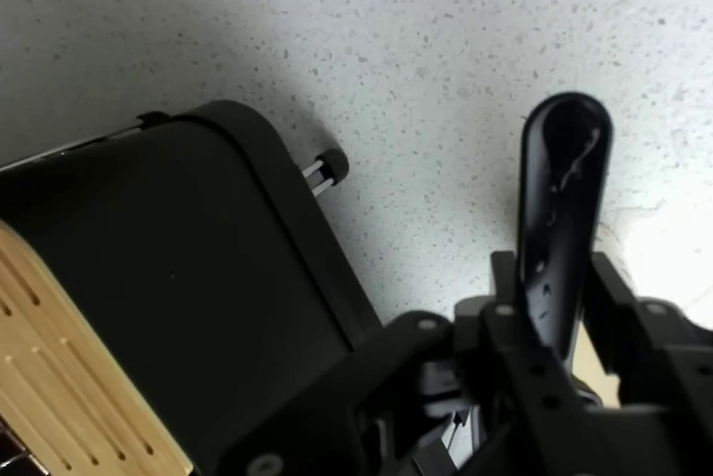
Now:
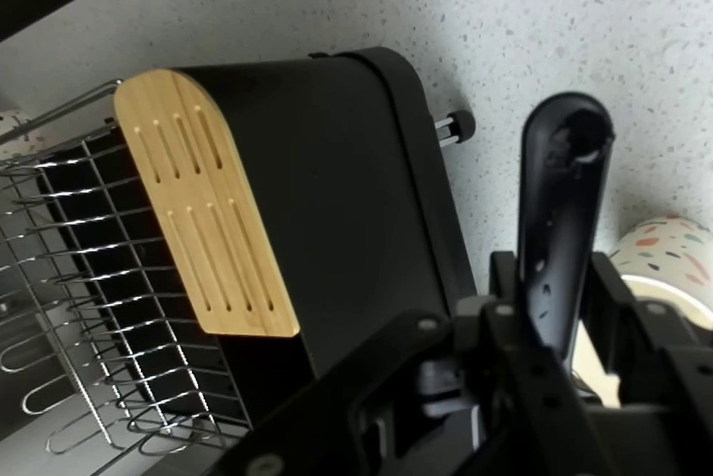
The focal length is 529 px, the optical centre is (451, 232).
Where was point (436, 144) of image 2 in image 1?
[309, 193]
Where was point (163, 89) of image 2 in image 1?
out of view
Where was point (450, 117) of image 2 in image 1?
[318, 160]
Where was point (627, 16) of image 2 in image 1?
[480, 27]
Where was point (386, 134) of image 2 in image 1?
[249, 201]
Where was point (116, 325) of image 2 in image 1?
out of view
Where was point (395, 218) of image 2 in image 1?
[281, 291]
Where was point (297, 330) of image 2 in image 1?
[190, 468]
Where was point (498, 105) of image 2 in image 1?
[367, 137]
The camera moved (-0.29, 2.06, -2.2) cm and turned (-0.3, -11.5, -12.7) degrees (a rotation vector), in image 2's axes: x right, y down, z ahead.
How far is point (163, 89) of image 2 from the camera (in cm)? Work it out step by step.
Match in image 1: out of view, so can't triangulate
Depth by eye ≈ 19.5 cm
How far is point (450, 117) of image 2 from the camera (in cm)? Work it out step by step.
Match in image 1: (318, 160)
Lens distortion: small
Corrected for the turn = (318, 160) rotated by (0.3, 11.5, 12.7) degrees = (445, 144)
Parallax in y = 144 - 117 = 27 px
Pixels from centre = 144 - 232 = -88 px
Depth = (focal length · move down - pixels from centre · move ahead) / parallax = (529 · 2.06 - (-88) · (-2.2)) / 27 = (1089.74 - 193.6) / 27 = 896.14 / 27 = 33.2 cm
